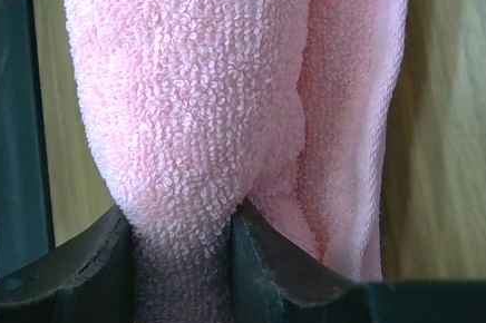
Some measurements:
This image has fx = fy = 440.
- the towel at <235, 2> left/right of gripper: right
